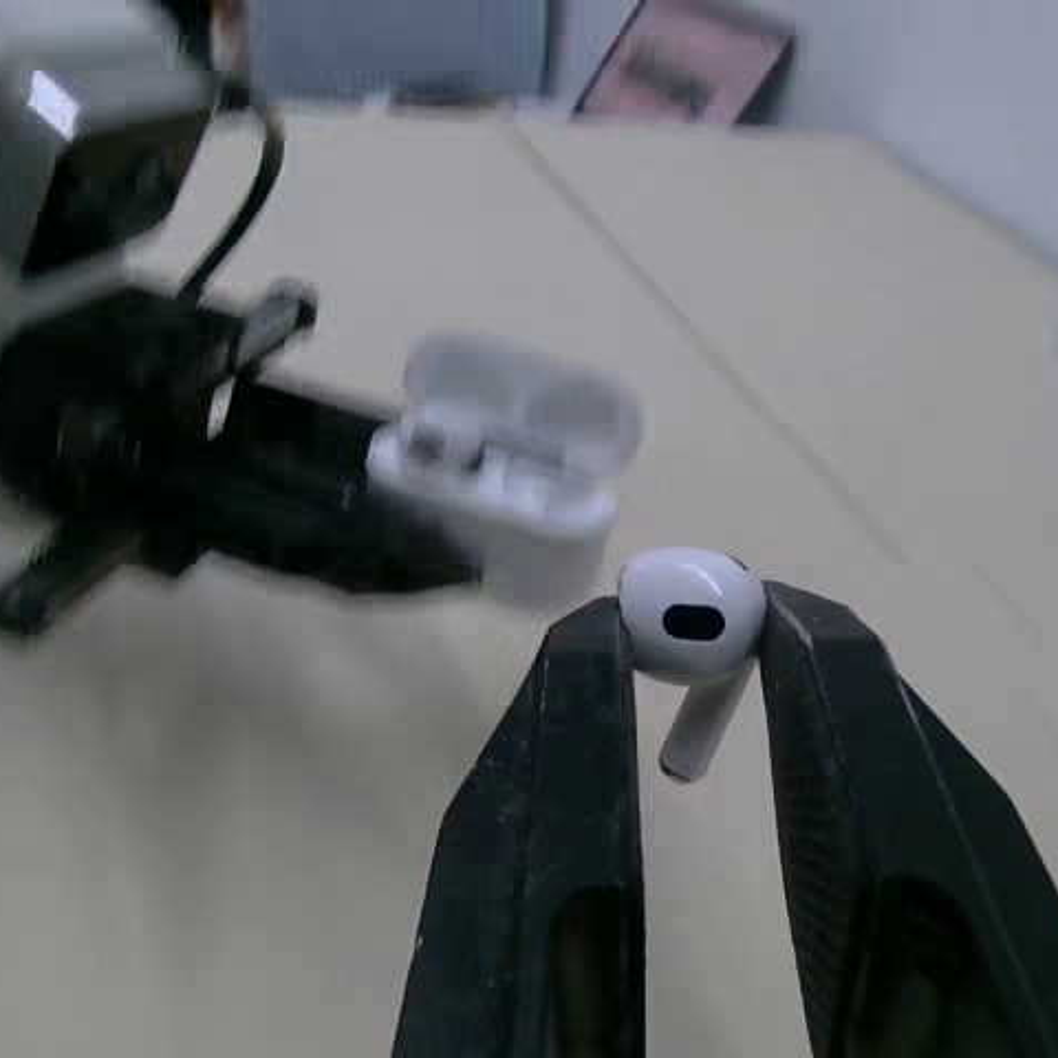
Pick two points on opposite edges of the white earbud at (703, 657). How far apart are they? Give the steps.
Actual span ≈ 1.3 cm
Edge pixels: (644, 674), (757, 643)
Span in the image = √((757 − 644)² + (674 − 643)²) = 117 px
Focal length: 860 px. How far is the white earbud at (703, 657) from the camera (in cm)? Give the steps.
Depth = focal length × actual span / span in the image = 860 × 1.3 / 117 = 9.6 cm
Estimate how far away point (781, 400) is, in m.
0.46
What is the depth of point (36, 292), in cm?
16.6
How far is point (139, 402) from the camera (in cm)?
16.7
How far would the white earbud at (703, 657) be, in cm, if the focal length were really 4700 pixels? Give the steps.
Depth = focal length × actual span / span in the image = 4700 × 1.3 / 117 = 52.2 cm
